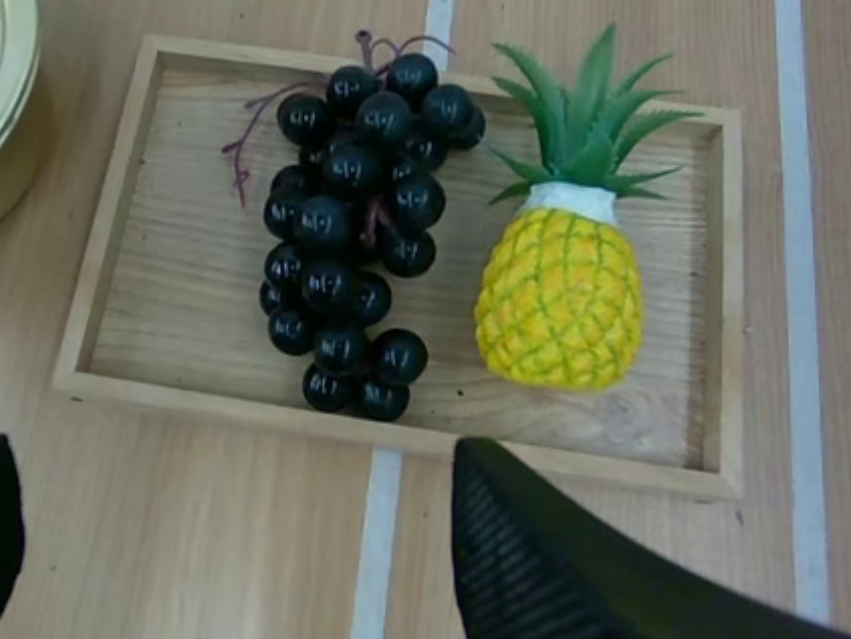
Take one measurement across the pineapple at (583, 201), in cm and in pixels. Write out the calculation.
Real span ≈ 12.4 cm
Endpoints: (569, 388), (595, 42)
Span in the image = sqrt((595 - 569)^2 + (388 - 42)^2) = 347 px
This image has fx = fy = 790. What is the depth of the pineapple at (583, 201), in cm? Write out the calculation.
Distance = focal length * real span / span in the image = 790 * 12.4 / 347 = 28.2 cm
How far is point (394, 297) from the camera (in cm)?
32.7
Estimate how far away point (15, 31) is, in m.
0.296
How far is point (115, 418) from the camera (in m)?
0.324
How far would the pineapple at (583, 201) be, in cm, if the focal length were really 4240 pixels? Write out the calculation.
Distance = focal length * real span / span in the image = 4240 * 12.4 / 347 = 151.5 cm
